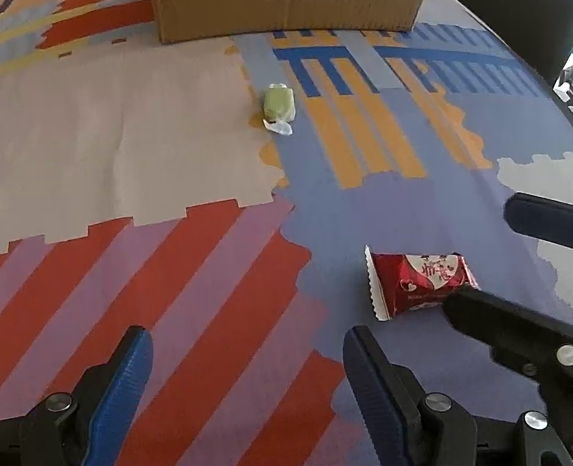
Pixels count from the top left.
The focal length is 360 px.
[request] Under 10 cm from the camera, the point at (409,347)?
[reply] no
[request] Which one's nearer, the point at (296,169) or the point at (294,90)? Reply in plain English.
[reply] Closer: the point at (296,169)
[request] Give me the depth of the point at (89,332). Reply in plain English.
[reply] 13.9 cm from the camera.
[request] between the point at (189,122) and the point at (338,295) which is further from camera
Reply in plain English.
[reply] the point at (189,122)
